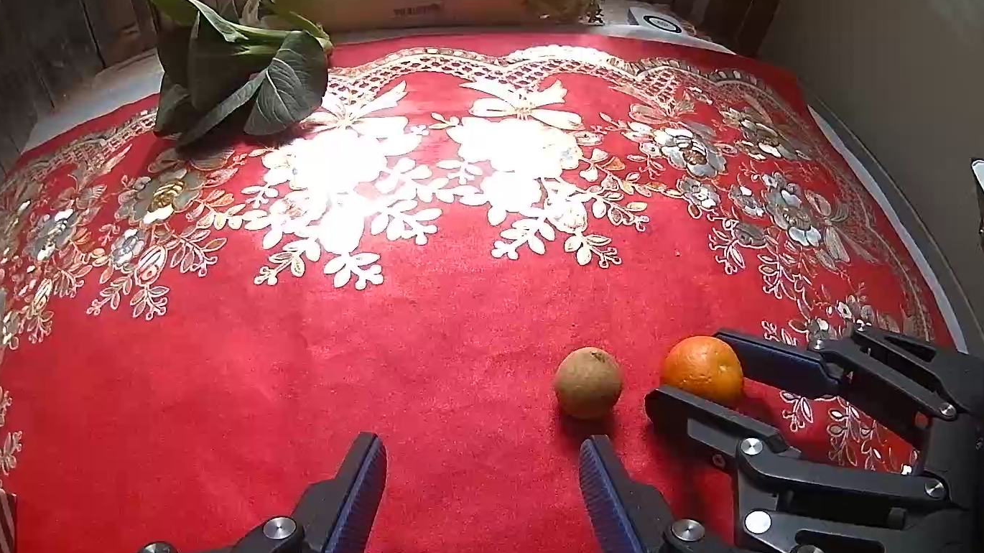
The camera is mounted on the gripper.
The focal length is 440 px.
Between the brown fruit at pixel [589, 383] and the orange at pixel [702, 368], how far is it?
~43mm.

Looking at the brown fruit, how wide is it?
~24mm.

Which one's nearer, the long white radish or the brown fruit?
The brown fruit.

